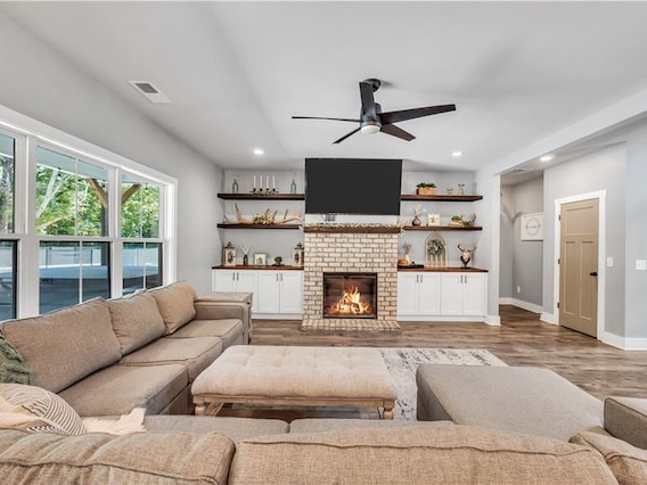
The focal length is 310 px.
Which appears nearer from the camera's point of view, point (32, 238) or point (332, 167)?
point (32, 238)

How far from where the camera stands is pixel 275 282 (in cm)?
504

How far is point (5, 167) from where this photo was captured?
6.38 feet

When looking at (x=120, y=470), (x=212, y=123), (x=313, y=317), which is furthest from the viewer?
(x=313, y=317)

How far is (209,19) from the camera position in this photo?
1.82 m

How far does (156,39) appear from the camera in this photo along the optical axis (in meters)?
2.01

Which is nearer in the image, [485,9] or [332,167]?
[485,9]

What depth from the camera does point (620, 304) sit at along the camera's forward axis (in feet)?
12.6

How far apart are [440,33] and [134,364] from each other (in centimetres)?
289

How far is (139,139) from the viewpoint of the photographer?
3.16m

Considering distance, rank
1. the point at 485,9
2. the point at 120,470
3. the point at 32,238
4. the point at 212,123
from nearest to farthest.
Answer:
the point at 120,470 < the point at 485,9 < the point at 32,238 < the point at 212,123

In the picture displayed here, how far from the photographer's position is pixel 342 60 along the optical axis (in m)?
2.20

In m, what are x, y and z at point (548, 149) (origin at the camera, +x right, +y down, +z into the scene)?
(2.66, -1.10, 3.65)

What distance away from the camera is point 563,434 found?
1.23 metres

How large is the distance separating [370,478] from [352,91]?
8.82 feet

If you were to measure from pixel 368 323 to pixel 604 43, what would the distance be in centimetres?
379

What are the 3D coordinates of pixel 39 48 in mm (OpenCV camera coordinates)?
(-1863, -1274, 2054)

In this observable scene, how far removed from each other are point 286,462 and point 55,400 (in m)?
1.10

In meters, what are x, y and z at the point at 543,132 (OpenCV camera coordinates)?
(2.51, -1.25, 3.52)

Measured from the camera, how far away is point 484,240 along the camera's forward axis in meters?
5.21

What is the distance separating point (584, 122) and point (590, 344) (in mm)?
2729

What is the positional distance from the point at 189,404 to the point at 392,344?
2537mm

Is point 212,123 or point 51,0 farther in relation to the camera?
point 212,123
